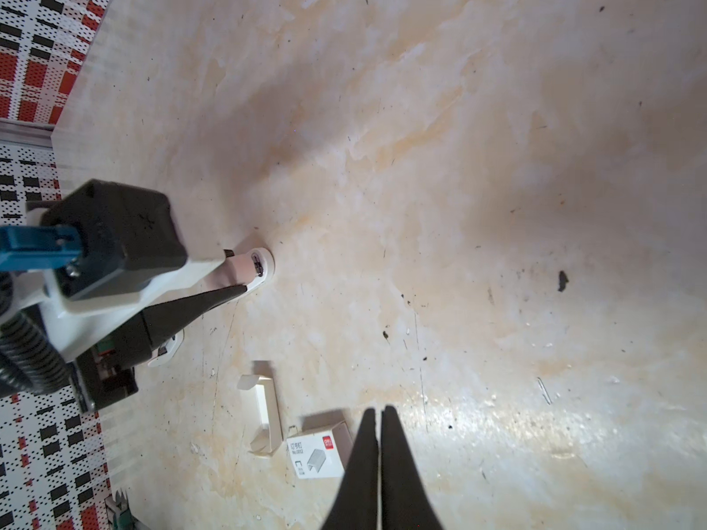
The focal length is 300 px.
### Depth of pixel (77,49) minus depth of pixel (493,153)? Report lengths in cm. Reply in plain English.
Pixel (77,49) is more remote from the camera than pixel (493,153) by 39.7 cm.

### Find the depth of pixel (685,376). Report lengths in cm. Reply in plain English.
From the lens, pixel (685,376) is about 10.7 cm away.

### What is the Euclidean distance between pixel (188,115) and pixel (198,29)? Report lengths in cm. Reply in plain English.
Measured in 3D, the distance from pixel (188,115) to pixel (198,29) is 7.4 cm.

### How far is pixel (698,272) from me, looking through this camera? Report lengths in cm. Reply in plain English.
Looking through the camera, pixel (698,272) is about 10.2 cm away.

### Tell me the distance from the viewpoint to pixel (198,29). Report lengths in cm. Reply in plain English.
Pixel (198,29) sits 29.1 cm from the camera.

### Estimate the camera's range to pixel (264,376). Report lengths in cm. Reply in plain English.
From where the picture was taken, pixel (264,376) is about 26.7 cm away.

### Pixel (188,115) is how far from the camera? Report lengths in cm. Reply in plain English.
The distance from the camera to pixel (188,115) is 31.7 cm.

### Please determine how far apart pixel (77,49) and pixel (698,272) are. Report lengths in cm. Reply in plain English.
Straight-line distance, pixel (77,49) to pixel (698,272): 81.9 cm.

